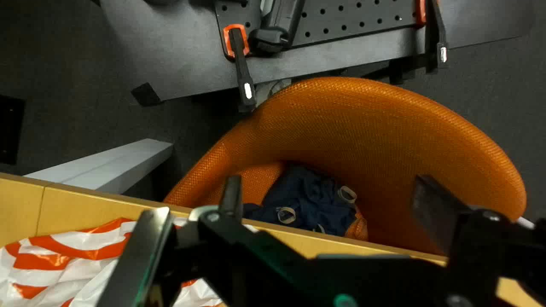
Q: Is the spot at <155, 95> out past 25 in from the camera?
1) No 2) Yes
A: 1)
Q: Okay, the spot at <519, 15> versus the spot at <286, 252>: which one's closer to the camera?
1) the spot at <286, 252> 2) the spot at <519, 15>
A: 1)
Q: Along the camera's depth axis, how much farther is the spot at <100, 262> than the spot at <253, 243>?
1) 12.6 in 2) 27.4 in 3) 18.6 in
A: 1)
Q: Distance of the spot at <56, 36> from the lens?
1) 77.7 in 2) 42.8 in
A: 2)
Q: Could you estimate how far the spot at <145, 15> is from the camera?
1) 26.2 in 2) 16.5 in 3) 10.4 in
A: 2)
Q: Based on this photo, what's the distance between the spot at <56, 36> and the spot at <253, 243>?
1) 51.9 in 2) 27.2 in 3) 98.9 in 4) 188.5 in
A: 1)
